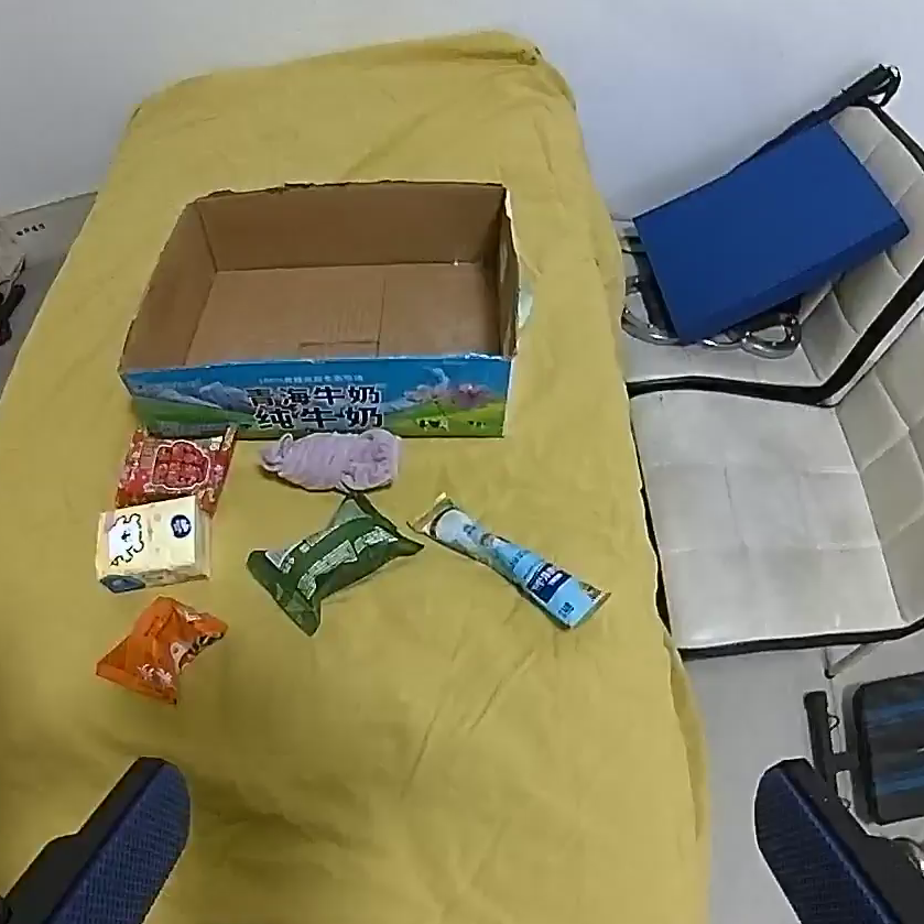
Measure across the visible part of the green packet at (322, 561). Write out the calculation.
Real size ≈ 11.0 cm
Endpoints: (273, 600), (384, 514)
Apparent size = √((384 − 273)² + (600 − 514)²) = 140 px
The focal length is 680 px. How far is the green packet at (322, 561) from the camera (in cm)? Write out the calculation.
Depth = focal length × real size / apparent size = 680 × 11.0 / 140 = 53.4 cm
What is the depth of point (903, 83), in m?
0.802
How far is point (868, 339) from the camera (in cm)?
92.9
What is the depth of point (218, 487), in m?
0.556
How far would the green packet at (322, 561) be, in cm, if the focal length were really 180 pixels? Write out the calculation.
Depth = focal length × real size / apparent size = 180 × 11.0 / 140 = 14.1 cm
